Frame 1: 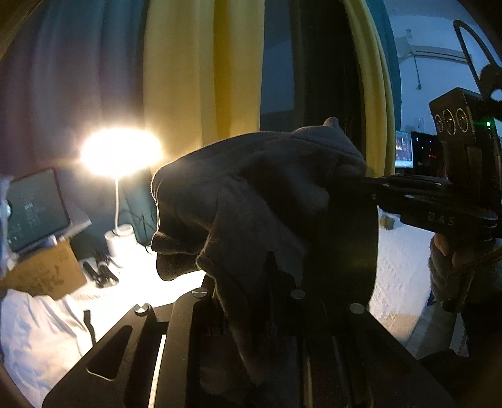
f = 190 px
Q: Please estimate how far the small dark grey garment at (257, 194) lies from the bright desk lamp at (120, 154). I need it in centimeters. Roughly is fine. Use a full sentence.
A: The straight-line distance between the small dark grey garment at (257, 194) and the bright desk lamp at (120, 154) is 33 centimeters.
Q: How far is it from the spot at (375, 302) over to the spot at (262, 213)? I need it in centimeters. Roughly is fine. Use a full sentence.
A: The direct distance between the spot at (375, 302) and the spot at (262, 213) works out to 35 centimeters.
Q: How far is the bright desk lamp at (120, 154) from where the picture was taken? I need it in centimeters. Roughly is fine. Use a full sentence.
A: The estimated depth of the bright desk lamp at (120, 154) from the camera is 30 centimeters.
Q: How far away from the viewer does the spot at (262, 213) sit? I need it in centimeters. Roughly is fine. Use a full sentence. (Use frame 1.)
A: The estimated depth of the spot at (262, 213) from the camera is 10 centimeters.
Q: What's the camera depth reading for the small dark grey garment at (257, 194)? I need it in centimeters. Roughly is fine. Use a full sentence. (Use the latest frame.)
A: From where the picture was taken, the small dark grey garment at (257, 194) is about 10 centimeters away.
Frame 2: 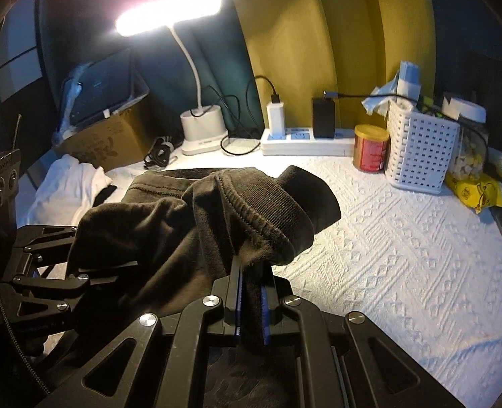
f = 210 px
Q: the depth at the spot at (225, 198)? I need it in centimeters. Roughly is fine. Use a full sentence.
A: The spot at (225, 198) is at a depth of 12 centimeters.
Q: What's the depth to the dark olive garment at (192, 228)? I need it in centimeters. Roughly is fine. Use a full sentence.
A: The z-distance from the camera to the dark olive garment at (192, 228) is 14 centimeters.
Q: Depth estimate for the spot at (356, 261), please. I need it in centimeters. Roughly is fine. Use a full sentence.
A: Looking through the camera, the spot at (356, 261) is about 18 centimeters away.
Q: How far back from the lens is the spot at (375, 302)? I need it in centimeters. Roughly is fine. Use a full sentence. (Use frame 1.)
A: The estimated depth of the spot at (375, 302) from the camera is 28 centimeters.
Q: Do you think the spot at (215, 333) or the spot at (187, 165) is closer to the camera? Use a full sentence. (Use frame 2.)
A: For the spot at (215, 333) versus the spot at (187, 165), closer to the camera is the spot at (215, 333).
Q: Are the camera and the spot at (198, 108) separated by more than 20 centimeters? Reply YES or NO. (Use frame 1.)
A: YES.
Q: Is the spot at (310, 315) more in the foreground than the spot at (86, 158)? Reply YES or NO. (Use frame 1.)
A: YES.
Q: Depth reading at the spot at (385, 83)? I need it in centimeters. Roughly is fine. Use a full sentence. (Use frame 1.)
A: As far as I can tell, the spot at (385, 83) is 61 centimeters from the camera.
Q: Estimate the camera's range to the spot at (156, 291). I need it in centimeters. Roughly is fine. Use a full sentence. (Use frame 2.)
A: In camera coordinates, the spot at (156, 291) has a depth of 13 centimeters.
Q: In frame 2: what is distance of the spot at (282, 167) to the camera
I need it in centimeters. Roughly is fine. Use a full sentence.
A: The range from the camera to the spot at (282, 167) is 33 centimeters.
